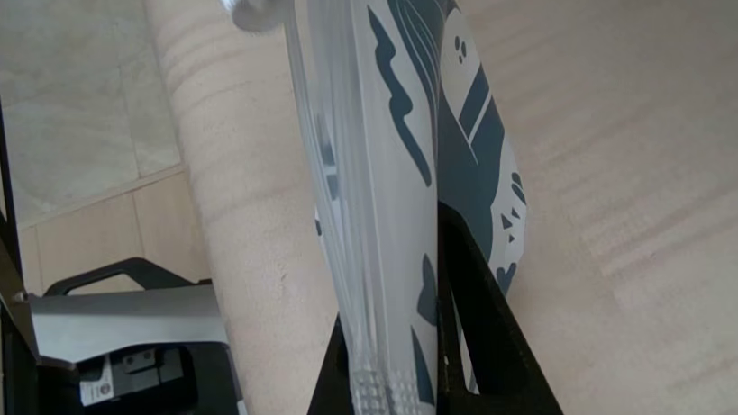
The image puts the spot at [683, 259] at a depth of 19 centimeters.
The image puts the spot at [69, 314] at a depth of 74 centimeters.
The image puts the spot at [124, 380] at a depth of 77 centimeters.
